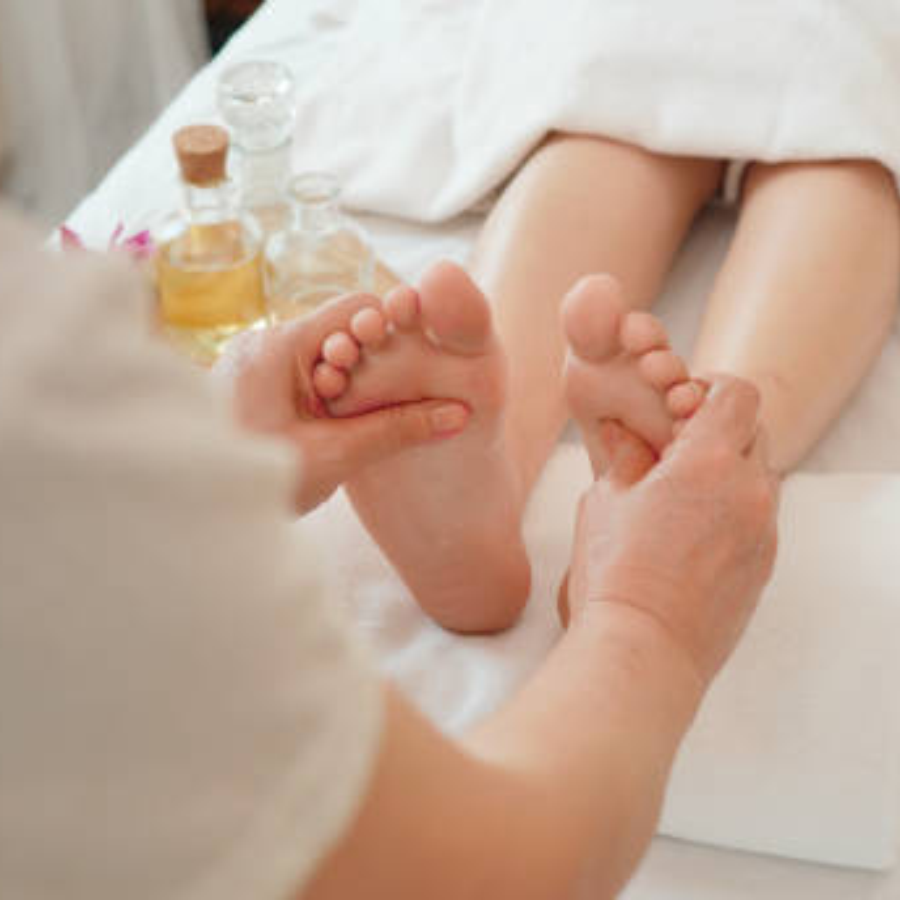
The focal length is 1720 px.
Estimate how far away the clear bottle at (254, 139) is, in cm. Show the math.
Edges: (265, 59), (265, 239)
True span: about 14.4 cm
Span in pixels = 239 - 59 = 180 px
Depth = focal length * true span / span in pixels = 1720 * 14.4 / 180 = 137.6 cm
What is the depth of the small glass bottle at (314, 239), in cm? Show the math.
Edges: (303, 174), (303, 316)
True span: about 11.0 cm
Span in pixels = 316 - 174 = 142 px
Depth = focal length * true span / span in pixels = 1720 * 11.0 / 142 = 133.2 cm
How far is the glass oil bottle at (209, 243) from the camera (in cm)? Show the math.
Edges: (199, 123), (212, 361)
True span: about 18.1 cm
Span in pixels = sqrt((212 - 199)^2 + (361 - 123)^2) = 238 px
Depth = focal length * true span / span in pixels = 1720 * 18.1 / 238 = 130.8 cm
